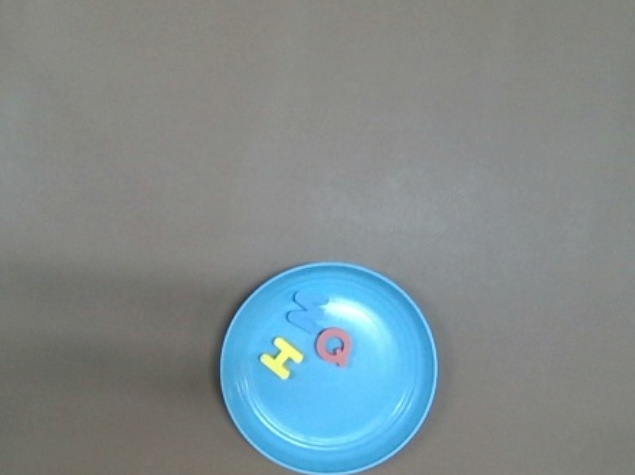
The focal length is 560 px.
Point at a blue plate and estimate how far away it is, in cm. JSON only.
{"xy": [330, 357], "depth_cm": 51.8}
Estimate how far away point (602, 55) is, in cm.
51.2
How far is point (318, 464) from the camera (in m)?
0.519
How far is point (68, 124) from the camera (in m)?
0.515
